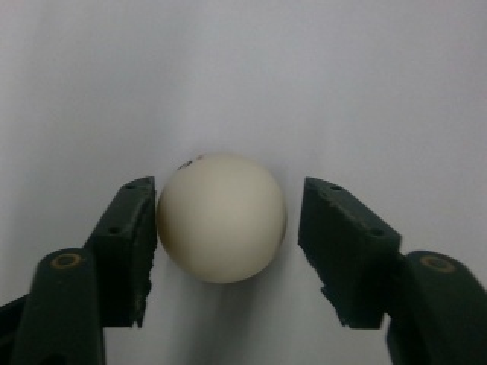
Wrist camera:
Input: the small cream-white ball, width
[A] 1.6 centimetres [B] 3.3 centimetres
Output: [B]
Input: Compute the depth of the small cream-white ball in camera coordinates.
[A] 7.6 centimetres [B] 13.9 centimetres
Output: [A]
